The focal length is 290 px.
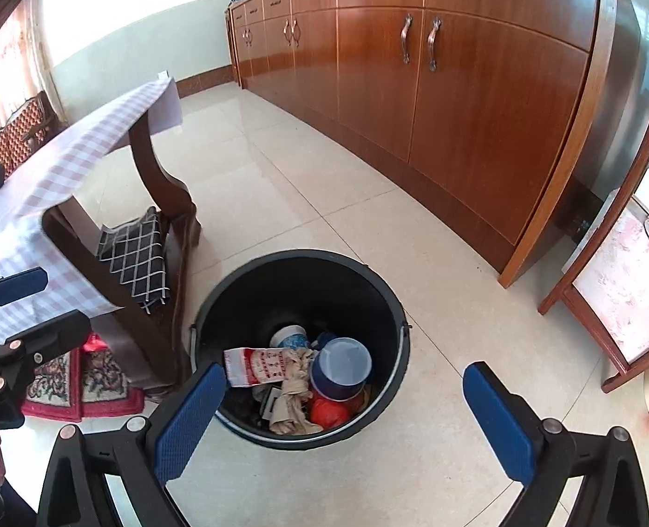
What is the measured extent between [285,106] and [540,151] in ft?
4.342

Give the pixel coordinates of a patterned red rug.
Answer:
[75,383]

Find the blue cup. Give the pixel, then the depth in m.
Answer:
(343,369), 0.347 m

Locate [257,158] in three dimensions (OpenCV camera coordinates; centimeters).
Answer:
(-26.8, -41.7, 105.3)

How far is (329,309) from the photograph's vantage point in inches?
17.36

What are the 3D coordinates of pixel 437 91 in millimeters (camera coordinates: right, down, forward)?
(251, -403, 536)

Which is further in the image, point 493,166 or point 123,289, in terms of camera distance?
point 493,166

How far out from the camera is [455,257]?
0.663 meters

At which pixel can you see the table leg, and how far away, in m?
[164, 193], 0.623 m

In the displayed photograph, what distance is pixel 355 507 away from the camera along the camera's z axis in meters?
0.335

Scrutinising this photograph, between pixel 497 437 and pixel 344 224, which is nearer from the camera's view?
pixel 497 437

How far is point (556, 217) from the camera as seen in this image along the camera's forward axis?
1.506 feet

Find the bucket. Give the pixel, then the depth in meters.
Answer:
(301,286), 0.410 meters

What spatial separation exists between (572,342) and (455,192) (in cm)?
48.2

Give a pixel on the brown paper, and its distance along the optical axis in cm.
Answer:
[294,402], 35.1 cm

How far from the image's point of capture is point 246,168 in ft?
3.290

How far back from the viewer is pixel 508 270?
0.564 metres

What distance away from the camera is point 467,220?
2.134 feet

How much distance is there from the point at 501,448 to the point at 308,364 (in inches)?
13.26

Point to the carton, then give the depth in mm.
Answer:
[257, 367], 354 mm

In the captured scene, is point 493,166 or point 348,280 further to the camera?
point 493,166

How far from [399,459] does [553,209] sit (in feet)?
1.757

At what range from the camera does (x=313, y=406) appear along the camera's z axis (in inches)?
13.99
